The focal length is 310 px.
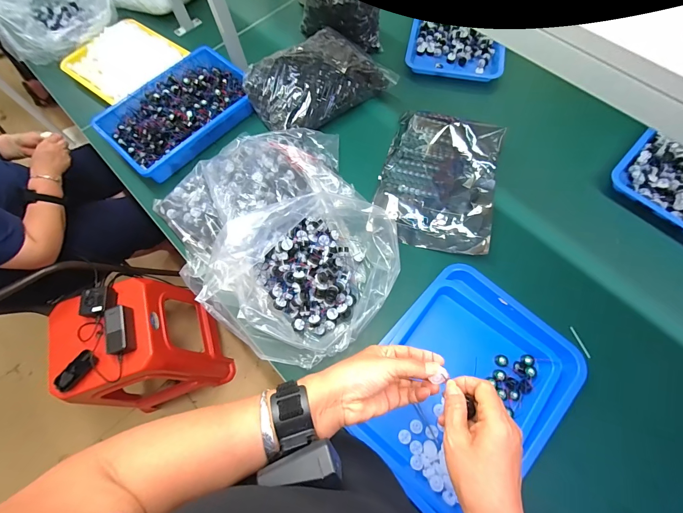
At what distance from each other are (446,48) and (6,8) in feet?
4.64

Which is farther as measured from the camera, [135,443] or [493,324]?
[493,324]

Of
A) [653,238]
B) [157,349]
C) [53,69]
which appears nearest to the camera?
[653,238]

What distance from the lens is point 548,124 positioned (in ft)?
2.59

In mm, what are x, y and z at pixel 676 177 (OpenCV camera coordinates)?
(728, -172, 667)

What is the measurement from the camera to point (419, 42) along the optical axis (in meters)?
0.89

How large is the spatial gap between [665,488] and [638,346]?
232 millimetres

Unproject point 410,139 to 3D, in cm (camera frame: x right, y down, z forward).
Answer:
(16.7, -28.2, 73.8)

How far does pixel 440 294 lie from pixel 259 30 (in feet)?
3.33

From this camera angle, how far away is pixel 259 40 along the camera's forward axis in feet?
3.34

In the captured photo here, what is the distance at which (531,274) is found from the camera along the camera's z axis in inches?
28.43

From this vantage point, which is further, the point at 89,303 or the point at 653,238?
the point at 89,303

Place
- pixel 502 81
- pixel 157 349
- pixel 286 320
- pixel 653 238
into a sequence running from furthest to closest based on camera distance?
pixel 157 349
pixel 502 81
pixel 653 238
pixel 286 320

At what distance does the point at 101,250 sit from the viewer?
101.9 cm

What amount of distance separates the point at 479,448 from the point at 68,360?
3.550 feet

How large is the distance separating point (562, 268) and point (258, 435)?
2.314ft

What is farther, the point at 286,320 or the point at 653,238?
the point at 653,238

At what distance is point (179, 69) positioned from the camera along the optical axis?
839 mm

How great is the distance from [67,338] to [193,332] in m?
0.66

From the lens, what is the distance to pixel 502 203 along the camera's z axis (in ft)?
2.96

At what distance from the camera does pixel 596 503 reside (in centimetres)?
50.6

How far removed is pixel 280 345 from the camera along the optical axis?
587 mm

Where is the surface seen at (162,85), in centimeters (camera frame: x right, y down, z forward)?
(-47.7, -45.8, 82.0)
